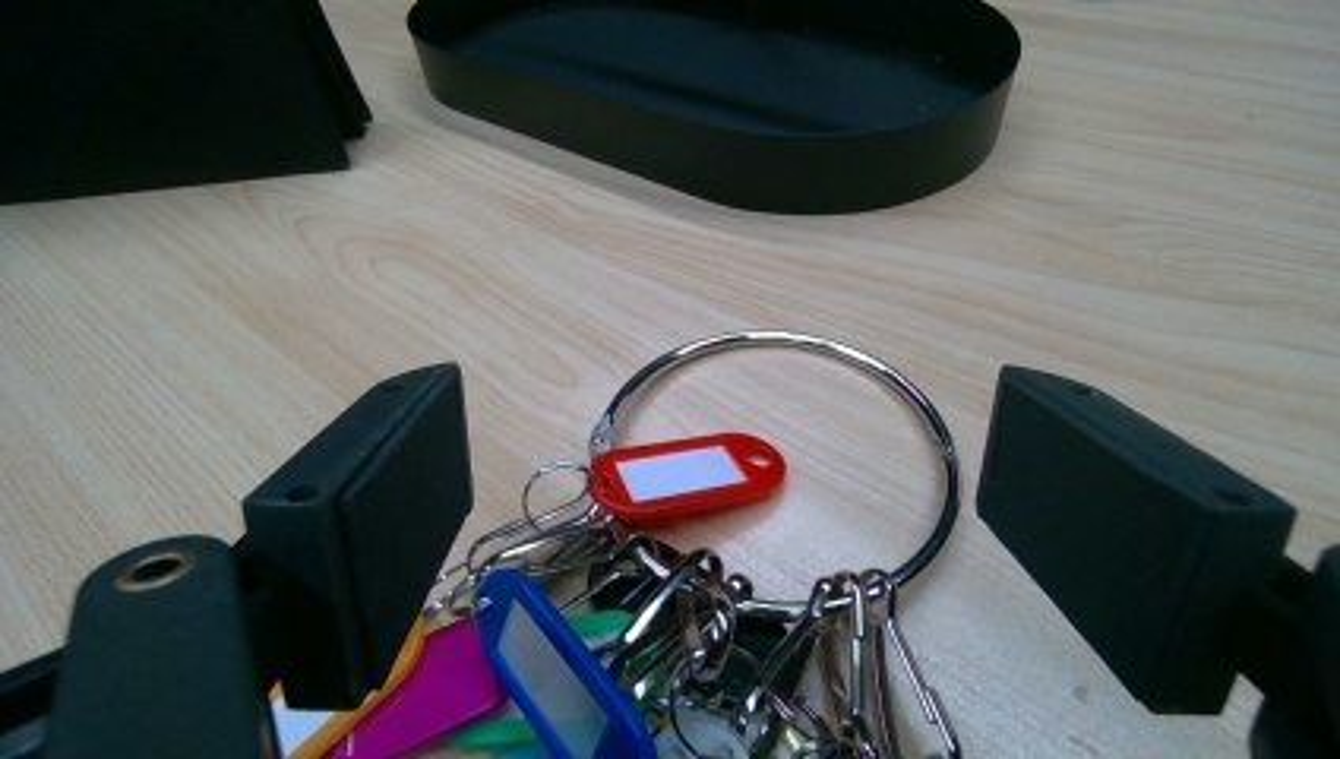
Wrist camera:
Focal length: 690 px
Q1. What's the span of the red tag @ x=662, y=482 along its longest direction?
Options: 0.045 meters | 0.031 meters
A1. 0.045 meters

